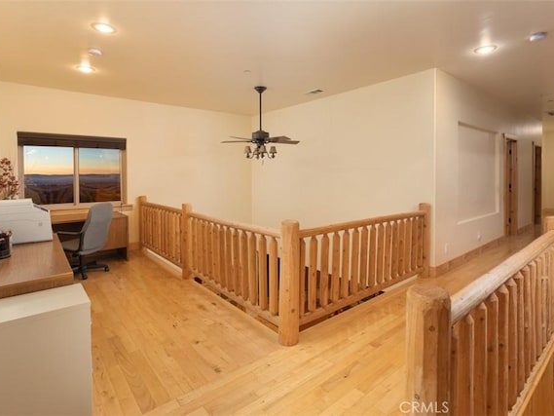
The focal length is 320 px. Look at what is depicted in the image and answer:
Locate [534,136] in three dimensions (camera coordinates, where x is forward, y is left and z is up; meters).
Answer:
(7.24, -5.96, 1.65)

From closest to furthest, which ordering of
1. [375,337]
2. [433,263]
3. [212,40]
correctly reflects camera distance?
[375,337], [212,40], [433,263]

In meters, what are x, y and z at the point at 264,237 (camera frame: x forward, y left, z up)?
(2.83, 0.11, -0.26)

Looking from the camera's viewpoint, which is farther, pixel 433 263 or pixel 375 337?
pixel 433 263

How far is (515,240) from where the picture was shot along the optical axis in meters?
6.07

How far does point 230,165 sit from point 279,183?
120cm

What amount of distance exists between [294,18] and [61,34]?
2233 mm

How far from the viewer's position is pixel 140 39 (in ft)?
10.3

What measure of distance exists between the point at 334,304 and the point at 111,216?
3254mm

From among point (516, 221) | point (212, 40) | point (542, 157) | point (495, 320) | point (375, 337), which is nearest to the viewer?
point (495, 320)

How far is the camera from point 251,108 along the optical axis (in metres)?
6.29

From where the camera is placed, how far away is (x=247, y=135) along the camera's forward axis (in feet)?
23.5

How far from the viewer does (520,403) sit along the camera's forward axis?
176 cm

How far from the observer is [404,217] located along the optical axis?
12.4 ft

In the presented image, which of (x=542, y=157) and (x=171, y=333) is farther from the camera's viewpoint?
(x=542, y=157)

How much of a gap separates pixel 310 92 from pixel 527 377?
4.33 metres

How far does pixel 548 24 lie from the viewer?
281 centimetres

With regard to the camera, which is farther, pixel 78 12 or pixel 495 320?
pixel 78 12

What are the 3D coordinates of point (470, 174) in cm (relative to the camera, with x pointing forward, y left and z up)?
(503, -311, 53)

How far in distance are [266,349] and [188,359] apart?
0.59m

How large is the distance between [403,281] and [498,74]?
3000 millimetres

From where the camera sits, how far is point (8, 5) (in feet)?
8.45

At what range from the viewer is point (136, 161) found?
18.3 feet
